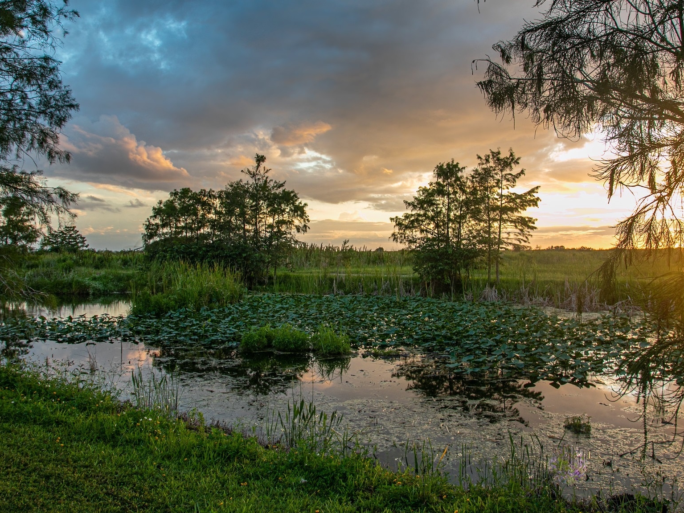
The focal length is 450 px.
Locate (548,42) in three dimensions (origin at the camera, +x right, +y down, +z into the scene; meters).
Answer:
(1.81, -1.88, 3.92)

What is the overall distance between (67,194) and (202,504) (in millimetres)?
5591

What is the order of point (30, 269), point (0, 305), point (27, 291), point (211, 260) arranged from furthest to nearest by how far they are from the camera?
point (30, 269) > point (211, 260) > point (0, 305) > point (27, 291)

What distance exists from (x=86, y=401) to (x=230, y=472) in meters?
2.43

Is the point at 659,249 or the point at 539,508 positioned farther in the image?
the point at 659,249

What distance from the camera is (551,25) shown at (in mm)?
3862

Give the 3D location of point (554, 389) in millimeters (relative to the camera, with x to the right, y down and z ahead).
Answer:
(2907, 1822, 6112)

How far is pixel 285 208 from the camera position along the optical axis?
1979cm

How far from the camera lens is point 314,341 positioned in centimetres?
830

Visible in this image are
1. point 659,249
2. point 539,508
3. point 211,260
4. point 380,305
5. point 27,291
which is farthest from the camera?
point 211,260

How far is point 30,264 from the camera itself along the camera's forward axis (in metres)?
25.3

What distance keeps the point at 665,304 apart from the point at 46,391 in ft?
20.4

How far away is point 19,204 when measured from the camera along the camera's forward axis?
6.30 meters

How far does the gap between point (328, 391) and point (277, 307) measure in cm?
596

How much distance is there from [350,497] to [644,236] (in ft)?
10.7

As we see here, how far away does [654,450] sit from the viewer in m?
4.17

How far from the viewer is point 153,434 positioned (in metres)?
4.02

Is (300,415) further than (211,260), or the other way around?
(211,260)

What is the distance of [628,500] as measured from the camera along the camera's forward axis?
328 cm

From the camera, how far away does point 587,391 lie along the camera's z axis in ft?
19.9

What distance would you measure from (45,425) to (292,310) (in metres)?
7.26

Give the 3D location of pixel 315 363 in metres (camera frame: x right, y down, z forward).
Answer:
(-0.45, 1.80, 7.49)

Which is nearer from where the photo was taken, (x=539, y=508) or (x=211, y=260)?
(x=539, y=508)
